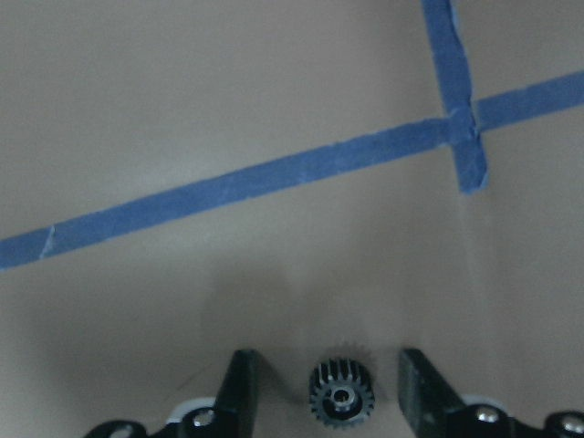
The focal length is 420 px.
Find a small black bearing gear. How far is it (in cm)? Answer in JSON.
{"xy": [341, 392], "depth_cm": 14.7}
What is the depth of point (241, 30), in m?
0.128
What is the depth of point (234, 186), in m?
0.138
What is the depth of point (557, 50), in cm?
12.8
